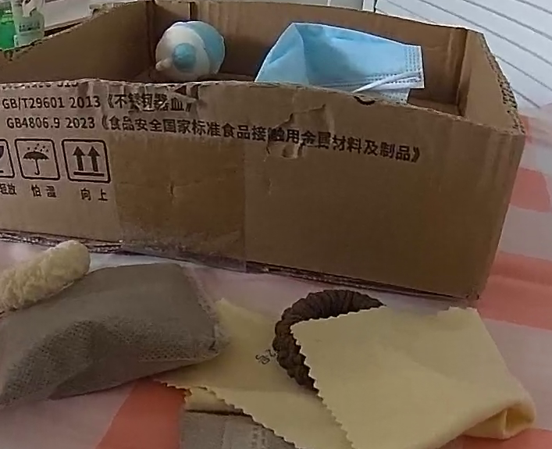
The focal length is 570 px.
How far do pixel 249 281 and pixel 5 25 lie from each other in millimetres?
709

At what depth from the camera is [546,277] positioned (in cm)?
25.1

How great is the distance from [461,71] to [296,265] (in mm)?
255

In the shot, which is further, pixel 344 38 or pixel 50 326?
pixel 344 38

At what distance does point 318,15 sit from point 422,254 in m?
0.26

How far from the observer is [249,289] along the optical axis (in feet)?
0.77

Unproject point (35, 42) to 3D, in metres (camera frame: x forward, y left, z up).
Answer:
(0.310, 0.137, 0.113)

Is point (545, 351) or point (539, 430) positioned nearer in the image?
point (539, 430)

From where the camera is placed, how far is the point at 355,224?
218mm

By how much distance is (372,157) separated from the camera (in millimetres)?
202

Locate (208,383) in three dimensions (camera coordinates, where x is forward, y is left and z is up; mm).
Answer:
(178, 22, -50)

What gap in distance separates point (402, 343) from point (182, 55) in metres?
0.28

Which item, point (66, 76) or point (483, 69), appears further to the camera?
point (66, 76)

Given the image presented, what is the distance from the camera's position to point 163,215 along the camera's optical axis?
0.23 metres

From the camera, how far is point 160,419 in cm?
17.3

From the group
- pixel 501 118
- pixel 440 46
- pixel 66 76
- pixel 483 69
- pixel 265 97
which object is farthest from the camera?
pixel 440 46

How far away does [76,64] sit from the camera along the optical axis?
1.162ft

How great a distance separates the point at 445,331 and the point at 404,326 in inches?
0.62

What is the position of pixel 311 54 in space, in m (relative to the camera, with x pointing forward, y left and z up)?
(0.367, -0.023, 0.112)

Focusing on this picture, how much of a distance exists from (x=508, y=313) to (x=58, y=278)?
17.6cm

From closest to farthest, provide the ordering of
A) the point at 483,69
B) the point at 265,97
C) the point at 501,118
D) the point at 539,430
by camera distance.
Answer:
1. the point at 539,430
2. the point at 265,97
3. the point at 501,118
4. the point at 483,69

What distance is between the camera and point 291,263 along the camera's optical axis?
234mm

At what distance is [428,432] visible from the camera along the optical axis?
14.4 cm
